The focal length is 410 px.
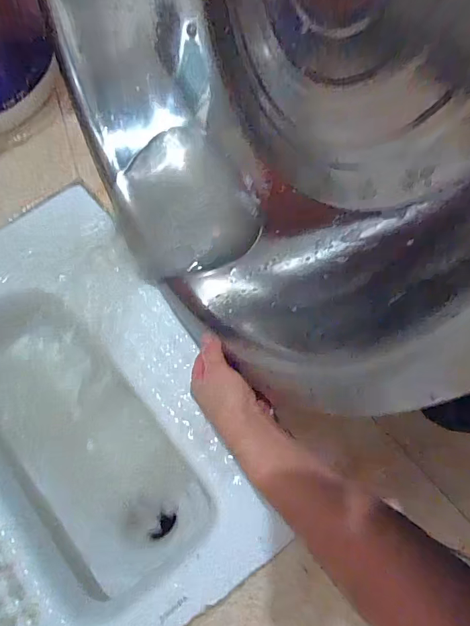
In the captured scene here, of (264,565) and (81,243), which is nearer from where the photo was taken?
(264,565)

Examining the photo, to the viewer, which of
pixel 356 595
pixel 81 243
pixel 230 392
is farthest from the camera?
pixel 81 243

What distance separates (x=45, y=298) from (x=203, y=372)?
10.53 inches

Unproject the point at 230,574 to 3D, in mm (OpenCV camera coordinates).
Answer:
(-7, 276, 405)

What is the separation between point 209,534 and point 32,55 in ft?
2.015

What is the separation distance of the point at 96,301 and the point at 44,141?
0.260 m

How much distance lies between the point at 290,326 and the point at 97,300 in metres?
0.288

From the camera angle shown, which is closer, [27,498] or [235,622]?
[235,622]

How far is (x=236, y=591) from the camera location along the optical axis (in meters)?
0.399

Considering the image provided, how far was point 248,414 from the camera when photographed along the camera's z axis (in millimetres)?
346

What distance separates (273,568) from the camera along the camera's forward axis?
40.7 centimetres

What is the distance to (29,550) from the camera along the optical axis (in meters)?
0.418

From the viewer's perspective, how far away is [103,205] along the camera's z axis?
0.567m

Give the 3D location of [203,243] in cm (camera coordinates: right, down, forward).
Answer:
(-4.2, -7.8, 49.5)

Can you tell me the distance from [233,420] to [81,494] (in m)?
0.304

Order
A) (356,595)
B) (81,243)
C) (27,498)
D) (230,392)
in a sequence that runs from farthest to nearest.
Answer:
(81,243) > (27,498) > (230,392) > (356,595)

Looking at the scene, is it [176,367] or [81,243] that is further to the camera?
[81,243]

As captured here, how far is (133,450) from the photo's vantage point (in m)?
0.559

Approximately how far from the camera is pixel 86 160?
0.580 metres

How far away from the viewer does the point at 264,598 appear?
396mm

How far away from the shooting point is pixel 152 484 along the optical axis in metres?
0.552

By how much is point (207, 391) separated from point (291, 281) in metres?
0.125

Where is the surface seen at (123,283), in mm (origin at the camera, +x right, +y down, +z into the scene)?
(-148, -34, 526)
